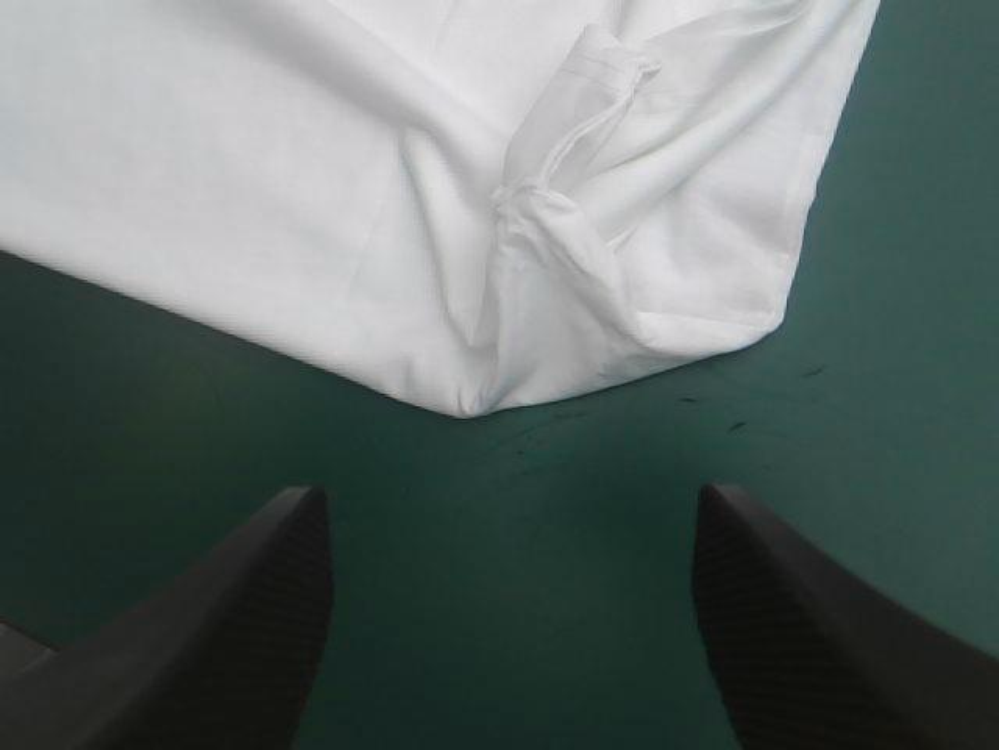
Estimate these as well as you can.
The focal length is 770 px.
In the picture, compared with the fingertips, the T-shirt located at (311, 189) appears higher.
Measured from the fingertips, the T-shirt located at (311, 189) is 9.2 inches away.
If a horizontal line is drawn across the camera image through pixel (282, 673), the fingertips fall above it.
